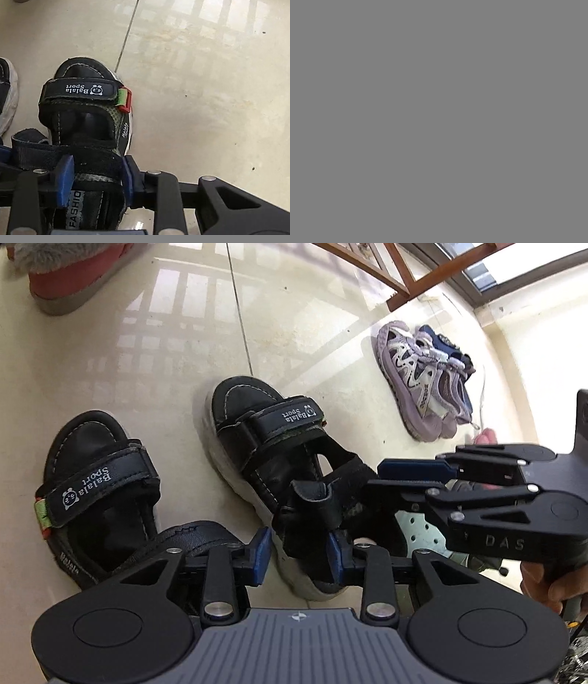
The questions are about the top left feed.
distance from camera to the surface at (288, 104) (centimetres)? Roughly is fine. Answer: 24 centimetres
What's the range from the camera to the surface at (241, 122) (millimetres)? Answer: 243 millimetres
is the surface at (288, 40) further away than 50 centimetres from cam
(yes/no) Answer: No
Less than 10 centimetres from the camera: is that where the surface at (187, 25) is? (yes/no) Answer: No
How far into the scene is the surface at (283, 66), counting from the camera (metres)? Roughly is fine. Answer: 0.26 metres
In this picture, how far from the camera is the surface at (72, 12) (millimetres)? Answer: 298 millimetres
